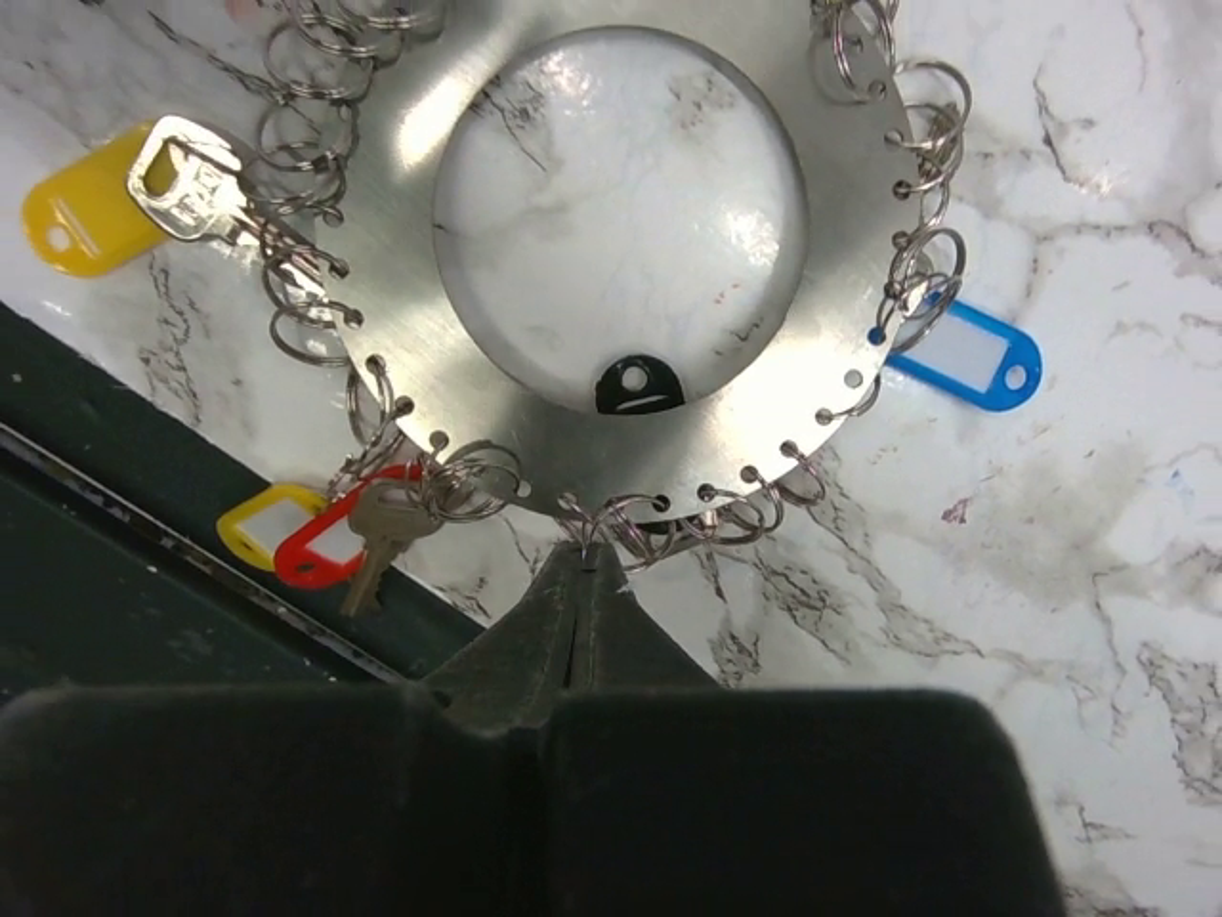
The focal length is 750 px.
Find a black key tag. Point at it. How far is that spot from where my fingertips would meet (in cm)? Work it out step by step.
Where the fingertips would meet: at (585, 562), depth ≈ 14.9 cm
Black key tag: at (638, 386), depth ≈ 19.2 cm
Forward = object depth - fingertip depth = 19.2 - 14.9 = 4.3 cm
Right of the fingertips ≈ 1.2 cm
Down from the fingertips ≈ -3.9 cm
Total distance = sqrt(forward^2 + right^2 + down^2) = sqrt(4.3^2 + 1.2^2 + (-3.9)^2) = 5.9 cm
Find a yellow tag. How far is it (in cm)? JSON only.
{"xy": [83, 220], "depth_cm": 17.2}
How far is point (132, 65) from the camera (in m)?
0.17
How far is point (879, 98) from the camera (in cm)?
17.7
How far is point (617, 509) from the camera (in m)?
0.18
